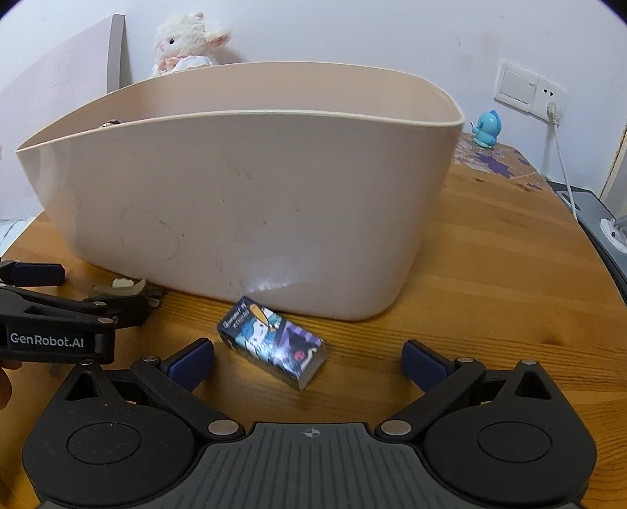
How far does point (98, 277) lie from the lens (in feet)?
0.62

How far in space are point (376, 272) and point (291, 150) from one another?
0.07 meters

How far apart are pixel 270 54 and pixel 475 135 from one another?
0.41 meters

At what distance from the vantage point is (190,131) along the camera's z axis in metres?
0.08

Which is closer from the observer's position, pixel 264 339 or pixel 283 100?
pixel 264 339

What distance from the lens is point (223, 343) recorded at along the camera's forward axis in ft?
0.52

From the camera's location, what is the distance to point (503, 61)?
1.137 feet

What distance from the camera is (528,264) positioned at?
0.21 m

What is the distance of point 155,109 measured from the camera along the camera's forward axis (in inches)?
10.11

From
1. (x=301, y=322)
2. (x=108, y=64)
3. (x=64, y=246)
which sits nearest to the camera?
(x=301, y=322)

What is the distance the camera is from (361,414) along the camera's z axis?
0.432 feet

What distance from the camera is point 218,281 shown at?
0.492 feet

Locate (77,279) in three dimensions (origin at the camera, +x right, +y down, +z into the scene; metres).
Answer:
(-0.199, 0.004, 0.188)

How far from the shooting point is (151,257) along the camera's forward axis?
14.7 cm

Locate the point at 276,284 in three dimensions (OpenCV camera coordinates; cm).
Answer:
(-1.8, 0.5, 14.2)

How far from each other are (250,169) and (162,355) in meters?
0.12

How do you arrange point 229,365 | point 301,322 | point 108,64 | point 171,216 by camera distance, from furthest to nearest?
point 108,64, point 301,322, point 229,365, point 171,216

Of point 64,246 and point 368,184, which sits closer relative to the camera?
point 368,184

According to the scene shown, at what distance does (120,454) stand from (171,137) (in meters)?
0.10

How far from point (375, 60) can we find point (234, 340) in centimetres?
52.8

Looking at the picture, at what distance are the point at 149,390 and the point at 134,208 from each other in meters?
0.09

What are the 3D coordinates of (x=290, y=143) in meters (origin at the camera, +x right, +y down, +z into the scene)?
(-0.007, -0.040, 0.083)
